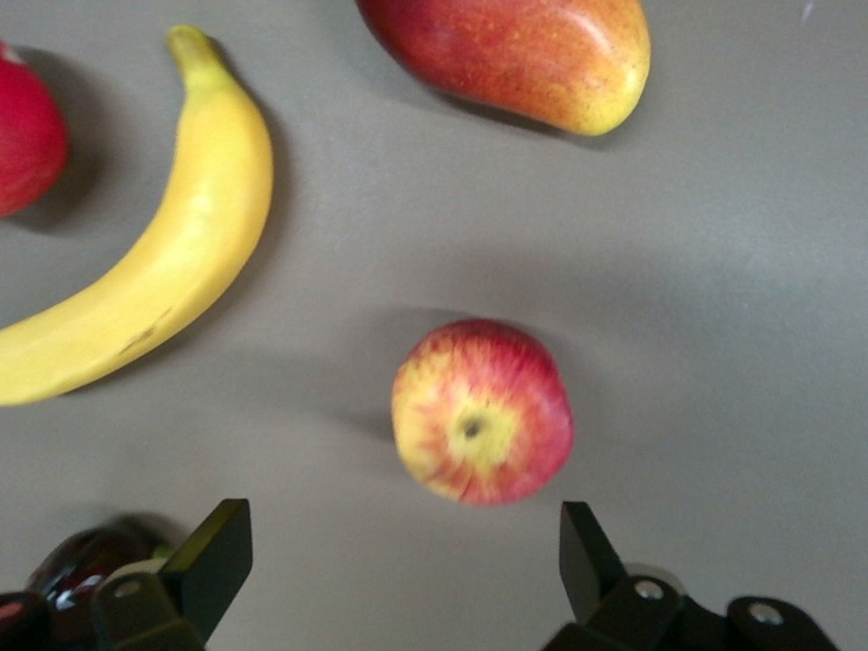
### To check whether a tray fits between them, you run a ruler from the banana toward the apple. Which way in the picture does it point, left or right?
Right.

### Camera's view: is leftward or rightward the way to push the banana so it ends up touching the apple?
Rightward.

### If a horizontal line swept up the image from its bottom edge, which would it touch first, the apple or the banana?
The apple.

